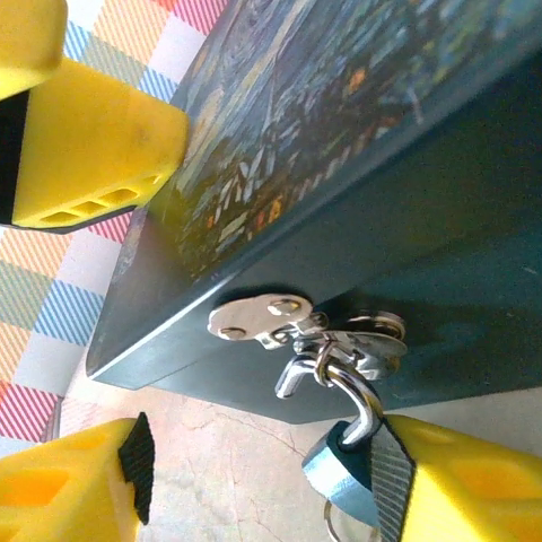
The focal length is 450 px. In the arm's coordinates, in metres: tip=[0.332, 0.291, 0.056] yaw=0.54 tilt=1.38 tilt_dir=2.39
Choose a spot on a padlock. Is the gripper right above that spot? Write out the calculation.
Padlock: at (333, 474)
Going straight down, the gripper lands at: (312, 455)
Error right in the picture ≈ 0.004 m
Error up in the picture ≈ -0.005 m
Picture right, in the arm's axes = (cos(yaw), sin(yaw)) = (cos(0.54), sin(0.54)) = (0.858, 0.514)
Picture up, in the arm's axes = (-sin(yaw), cos(yaw)) = (-0.514, 0.858)
Move = error right × picture right + error up × picture up = 0.004 × (0.858, 0.514) + (-0.005) × (-0.514, 0.858) = (0.006, -0.002) m
Goal = tip + move = (0.332, 0.291) + (0.006, -0.002) = (0.338, 0.289) m
Length of the move = √(0.006² + (-0.002)²) = 0.006 m
Lined up (within 0.02 m)? 0.006 < 0.02, so yes
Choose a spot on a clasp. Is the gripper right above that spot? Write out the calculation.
Clasp: at (262, 316)
Going straight down, the gripper lands at: (312, 455)
Error right in the picture ≈ 0.027 m (measured parallel to the ground, though from here the point appears left of the landing spot)
Error up in the picture ≈ 0.007 m
Picture right, in the arm's axes = (cos(yaw), sin(yaw)) = (cos(0.54), sin(0.54)) = (0.858, 0.514)
Picture up, in the arm's axes = (-sin(yaw), cos(yaw)) = (-0.514, 0.858)
Move = error right × picture right + error up × picture up = 0.027 × (0.858, 0.514) + 0.007 × (-0.514, 0.858) = (0.020, 0.020) m
Goal = tip + move = (0.332, 0.291) + (0.020, 0.020) = (0.352, 0.311) m
Length of the move = √(0.020² + 0.020²) = 0.028 m
Lined up (within 0.02 m)? 0.028 ≥ 0.02, so no
